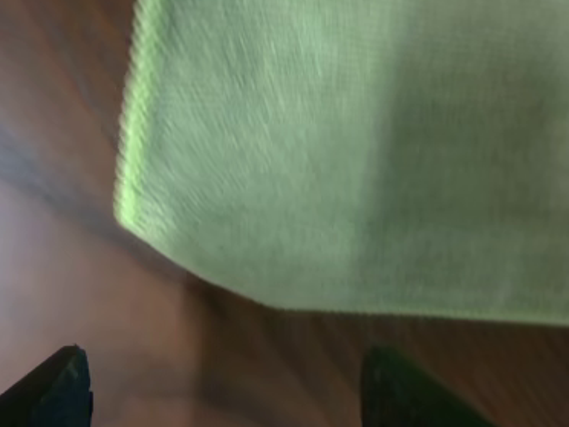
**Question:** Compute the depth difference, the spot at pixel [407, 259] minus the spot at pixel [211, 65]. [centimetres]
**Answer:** 2.4 centimeters

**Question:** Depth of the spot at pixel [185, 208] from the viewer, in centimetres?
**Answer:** 14.0 centimeters

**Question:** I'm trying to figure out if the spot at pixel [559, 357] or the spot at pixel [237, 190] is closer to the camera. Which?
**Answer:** the spot at pixel [237, 190]

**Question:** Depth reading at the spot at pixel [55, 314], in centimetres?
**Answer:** 13.4 centimeters

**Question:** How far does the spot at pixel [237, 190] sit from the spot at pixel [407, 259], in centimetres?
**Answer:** 5.8 centimeters

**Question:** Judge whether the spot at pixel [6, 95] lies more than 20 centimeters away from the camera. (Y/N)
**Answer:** N

